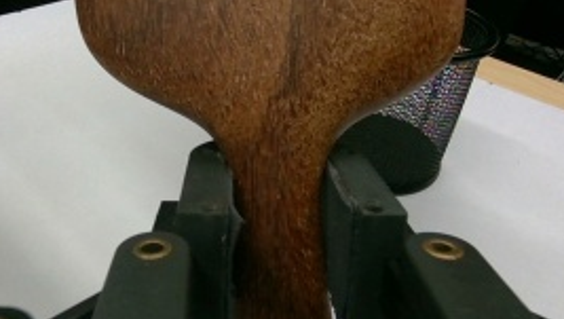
Which one is less deep in the scene, the surface at (374,193) or the surface at (514,157)?
[1] the surface at (514,157) [2] the surface at (374,193)
Answer: 2
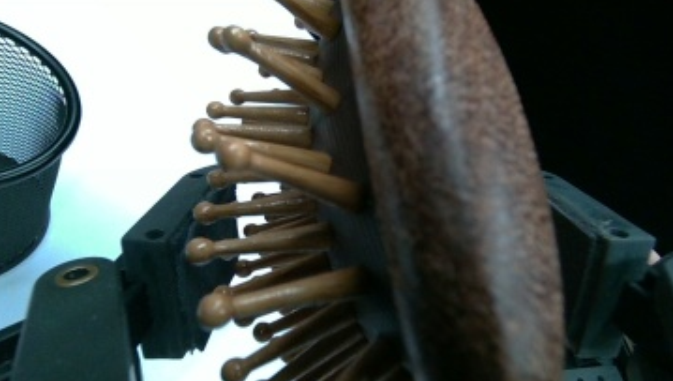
Which one is less deep in the scene, the surface at (233,64) or the surface at (44,121)?
[1] the surface at (233,64) [2] the surface at (44,121)
Answer: 2
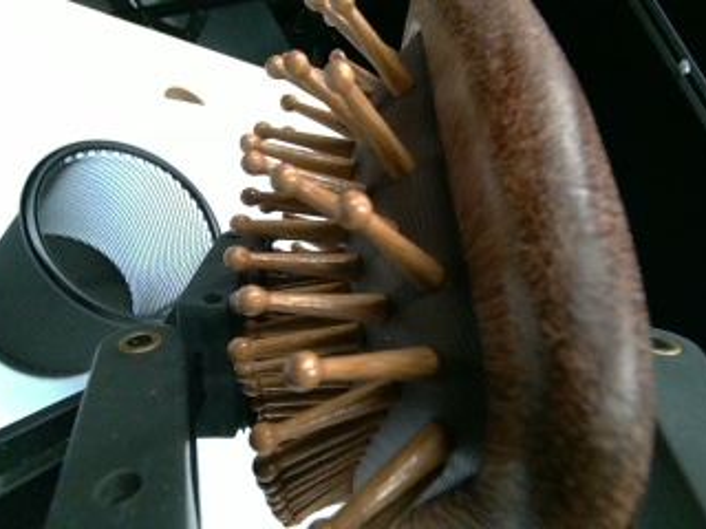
Which one is less deep in the scene, the surface at (442,49) or the surface at (250,91)?
[1] the surface at (250,91) [2] the surface at (442,49)
Answer: 2
